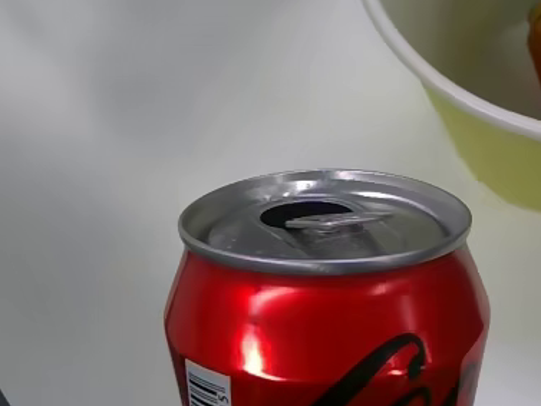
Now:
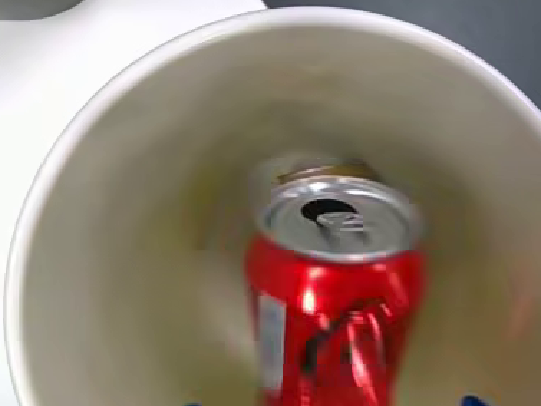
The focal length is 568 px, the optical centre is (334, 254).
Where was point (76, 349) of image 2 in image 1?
[391, 13]
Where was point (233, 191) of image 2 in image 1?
[485, 47]
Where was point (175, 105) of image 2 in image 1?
out of view
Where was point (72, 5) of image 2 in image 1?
out of view
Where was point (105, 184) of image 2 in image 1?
out of view
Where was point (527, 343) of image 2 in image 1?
out of view
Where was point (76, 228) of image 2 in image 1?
out of view
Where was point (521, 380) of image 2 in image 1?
out of view
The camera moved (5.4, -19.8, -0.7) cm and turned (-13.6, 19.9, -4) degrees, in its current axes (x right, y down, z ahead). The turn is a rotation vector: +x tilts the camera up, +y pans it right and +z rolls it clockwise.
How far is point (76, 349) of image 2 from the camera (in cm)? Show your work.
Match in image 1: (391, 13)
Lens distortion: small
With the camera's turn undone = (391, 13) rotated by (13.6, -19.9, 4) degrees = (209, -179)
Shift in y = -179 - 349 = -528 px
Pixels from centre = -179 - 254 = -433 px
Depth = (focal length · move down - pixels from centre · move ahead) / shift = (568 · (-19.8) - (-433) · (-0.7)) / (-528) = (-11246.4 - 303.1) / (-528) = -11549.5 / (-528) = 21.9 cm
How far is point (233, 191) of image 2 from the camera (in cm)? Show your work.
Match in image 1: (485, 47)
Lens distortion: small
With the camera's turn undone = (485, 47) rotated by (13.6, -19.9, 4) degrees = (310, -107)
Shift in y = -107 - 191 = -298 px
Pixels from centre = -107 - 254 = -361 px
Depth = (focal length · move down - pixels from centre · move ahead) / shift = (568 · (-19.8) - (-361) · (-0.7)) / (-298) = (-11246.4 - 252.7) / (-298) = -11499.1 / (-298) = 38.6 cm
